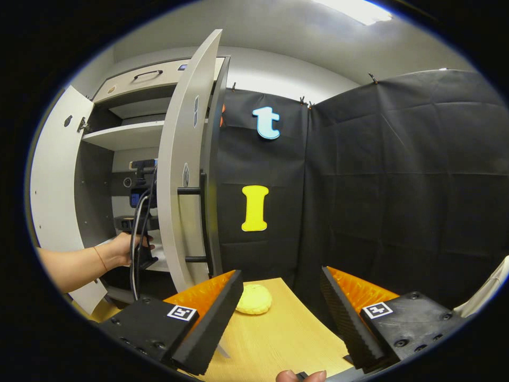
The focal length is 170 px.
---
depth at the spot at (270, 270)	1105 mm
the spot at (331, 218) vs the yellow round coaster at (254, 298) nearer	The yellow round coaster at (254, 298)
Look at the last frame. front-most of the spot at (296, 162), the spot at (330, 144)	The spot at (330, 144)
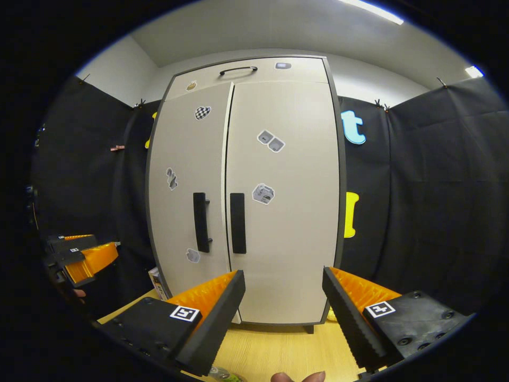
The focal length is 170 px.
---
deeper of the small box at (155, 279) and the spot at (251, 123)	The small box at (155, 279)
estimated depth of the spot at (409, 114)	655 mm
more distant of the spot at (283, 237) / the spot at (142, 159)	The spot at (142, 159)
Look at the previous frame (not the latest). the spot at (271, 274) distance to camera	1111 mm
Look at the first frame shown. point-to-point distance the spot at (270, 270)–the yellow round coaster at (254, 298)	593 mm
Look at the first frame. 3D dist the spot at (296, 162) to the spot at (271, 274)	948 mm
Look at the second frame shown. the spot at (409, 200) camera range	716 mm
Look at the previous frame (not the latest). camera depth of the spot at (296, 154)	1169 mm
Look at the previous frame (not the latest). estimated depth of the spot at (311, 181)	1127 mm
